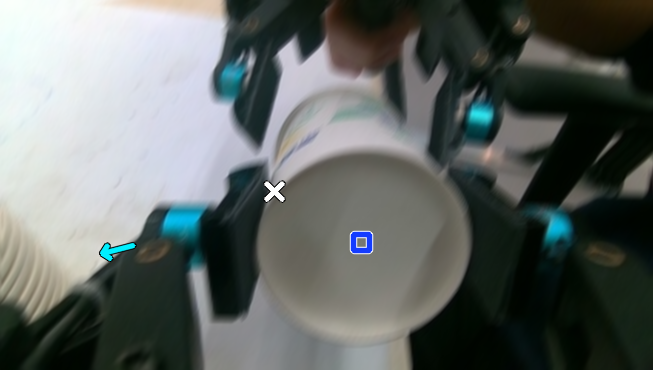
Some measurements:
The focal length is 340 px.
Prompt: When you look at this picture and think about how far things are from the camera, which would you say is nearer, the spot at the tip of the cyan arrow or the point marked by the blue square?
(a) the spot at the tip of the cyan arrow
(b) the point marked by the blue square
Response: b

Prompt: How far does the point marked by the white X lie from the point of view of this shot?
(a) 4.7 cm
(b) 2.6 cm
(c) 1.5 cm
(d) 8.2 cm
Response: d

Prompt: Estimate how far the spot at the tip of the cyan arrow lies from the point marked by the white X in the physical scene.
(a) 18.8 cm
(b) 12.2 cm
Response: a

